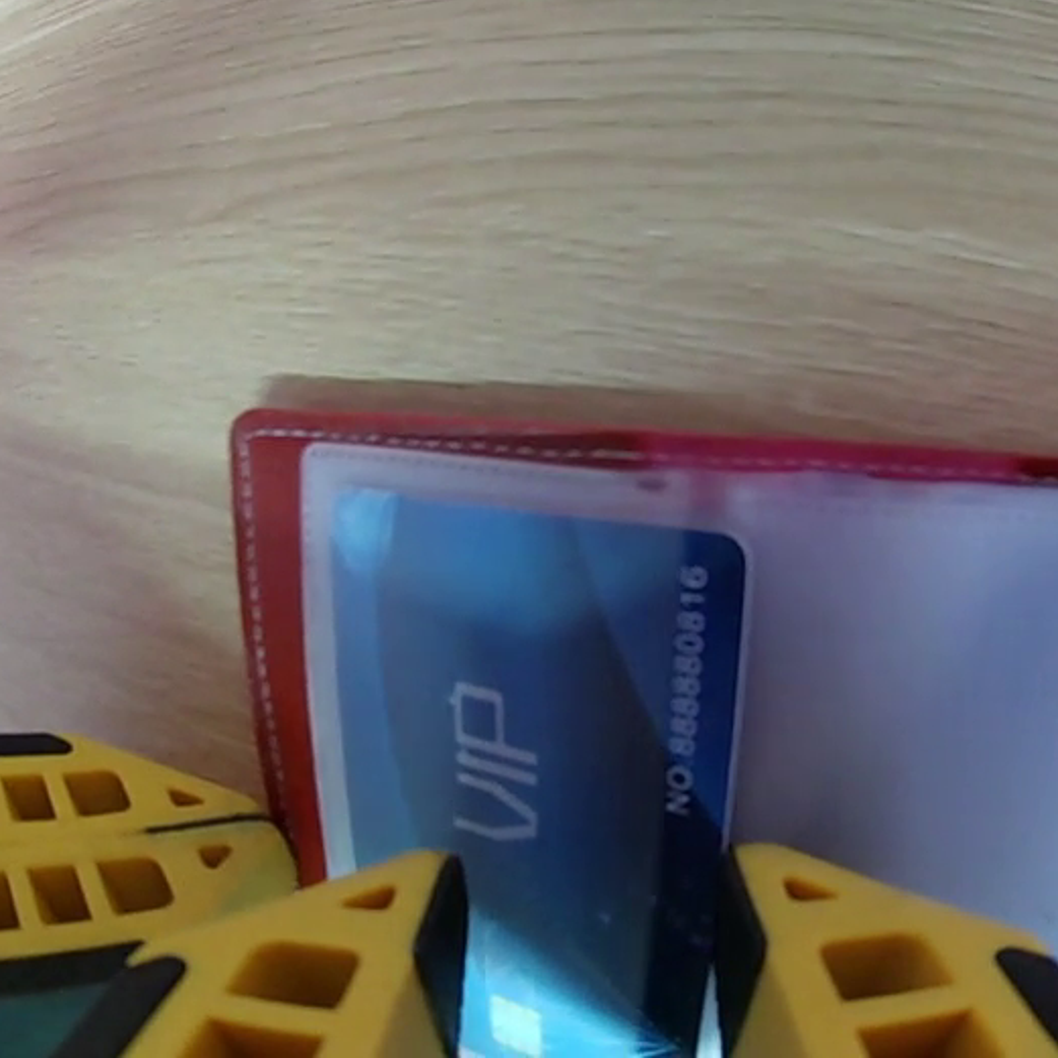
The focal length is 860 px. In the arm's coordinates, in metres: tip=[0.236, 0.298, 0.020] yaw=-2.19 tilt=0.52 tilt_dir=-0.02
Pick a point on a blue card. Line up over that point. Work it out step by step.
Blue card: pixel (541, 665)
Where the gripper would land: (600, 882)
Error right in the picture: about -0.007 m
Error up in the picture: about 0.027 m
Picture right, in the arm's axes = (cos(yaw), sin(yaw)) = (cos(-2.19), sin(-2.19)) = (-0.580, -0.814)
Picture up, in the arm's axes = (-sin(yaw), cos(yaw)) = (0.814, -0.580)
Move = error right * picture right + error up * picture up = -0.007 * (-0.580, -0.814) + 0.027 * (0.814, -0.580) = (0.026, -0.010) m
Target = tip + move = (0.236, 0.298) + (0.026, -0.010) = (0.262, 0.288) m
Length of the move = sqrt(0.026^2 + (-0.010)^2) = 0.028 m
Lined up before moving (within 0.02 m)? 0.028 >= 0.02, so no
